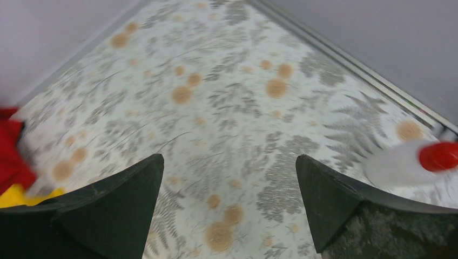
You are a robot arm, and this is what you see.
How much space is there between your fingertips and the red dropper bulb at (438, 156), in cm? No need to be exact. about 25 centimeters
